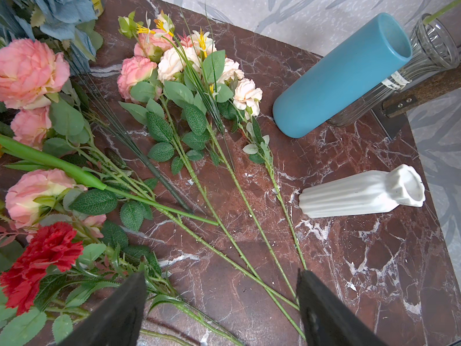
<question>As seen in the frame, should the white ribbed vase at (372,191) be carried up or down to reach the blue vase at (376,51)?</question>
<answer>up</answer>
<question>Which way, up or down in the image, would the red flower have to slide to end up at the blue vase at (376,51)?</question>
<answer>up</answer>
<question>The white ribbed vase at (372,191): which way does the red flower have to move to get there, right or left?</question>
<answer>right</answer>
